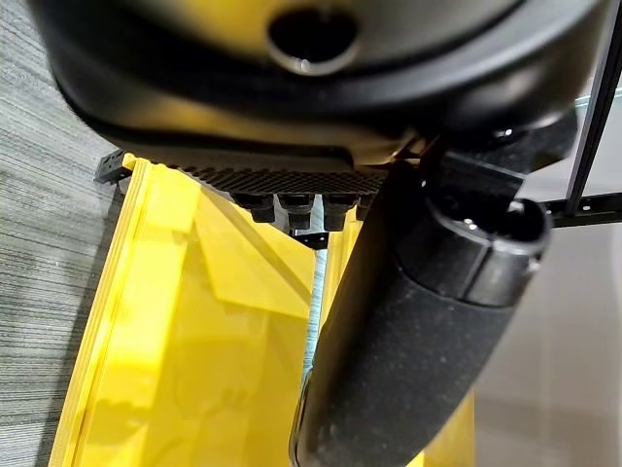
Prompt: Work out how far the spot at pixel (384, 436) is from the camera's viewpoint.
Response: 7.6 centimetres

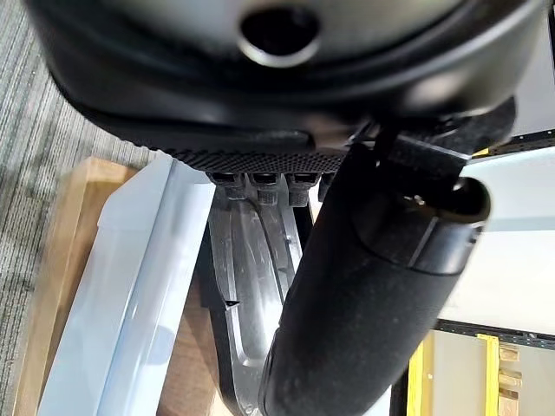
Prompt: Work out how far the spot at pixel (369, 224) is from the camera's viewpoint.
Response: 6.2 centimetres

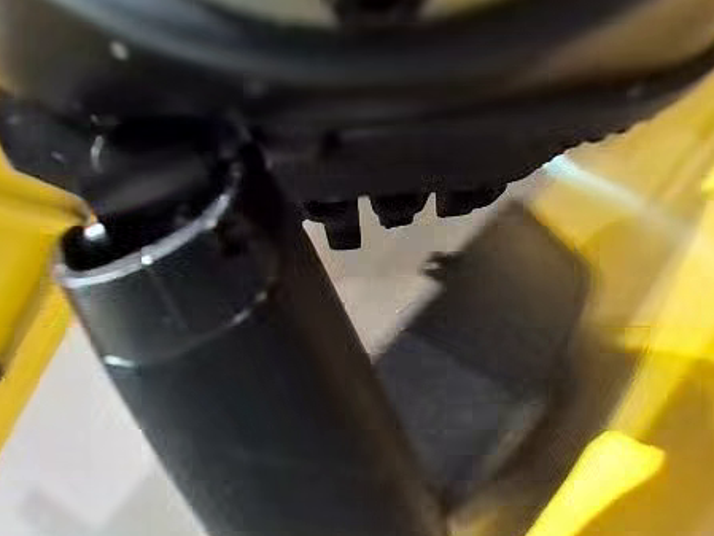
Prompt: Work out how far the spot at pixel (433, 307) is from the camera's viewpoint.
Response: 11.0 centimetres

